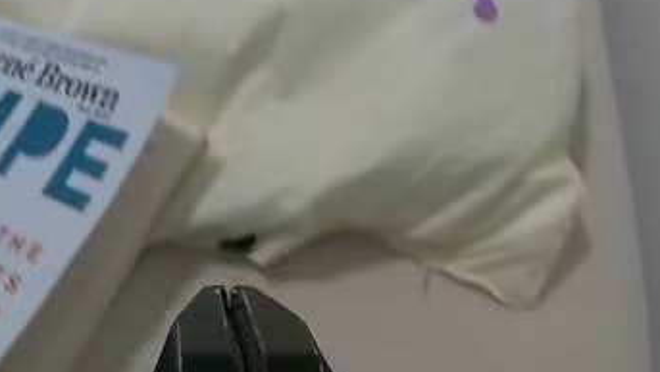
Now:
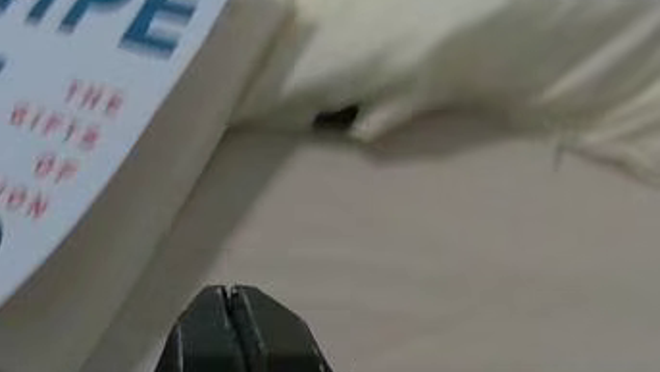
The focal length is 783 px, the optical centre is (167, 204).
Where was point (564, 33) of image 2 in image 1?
[432, 180]
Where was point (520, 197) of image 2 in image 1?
[389, 318]
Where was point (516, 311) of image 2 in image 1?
out of view
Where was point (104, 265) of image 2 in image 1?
out of view
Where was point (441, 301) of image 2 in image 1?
out of view
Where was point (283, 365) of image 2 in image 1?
on the gripper
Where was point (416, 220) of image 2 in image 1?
hidden
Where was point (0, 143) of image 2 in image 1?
out of view
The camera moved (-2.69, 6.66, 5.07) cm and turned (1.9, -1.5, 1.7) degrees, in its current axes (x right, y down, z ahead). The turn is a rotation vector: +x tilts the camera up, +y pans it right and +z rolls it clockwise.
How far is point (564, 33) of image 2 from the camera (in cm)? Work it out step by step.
Match in image 1: (432, 180)
Lens distortion: small
With the camera's turn undone = (432, 180) rotated by (-1.9, 1.5, -1.7) degrees = (454, 198)
Disparity in y = 198 - 33 = 165 px
Pixels from centre = 198 - 204 = -6 px
Depth = (focal length * move down - pixels from centre * move ahead) / disparity = (783 * 6.66 - (-6) * 5.07) / 165 = (5214.78 - (-30.42)) / 165 = 5245.2 / 165 = 31.8 cm
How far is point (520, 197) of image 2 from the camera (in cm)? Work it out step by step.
Match in image 1: (389, 318)
Lens distortion: small
With the camera's turn undone = (389, 318) rotated by (-1.9, 1.5, -1.7) degrees = (416, 339)
Disparity in y = 339 - 197 = 142 px
Pixels from centre = 339 - 204 = 135 px
Depth = (focal length * move down - pixels from centre * move ahead) / disparity = (783 * 6.66 - 135 * 5.07) / 142 = (5214.78 - 684.45) / 142 = 4530.33 / 142 = 31.9 cm
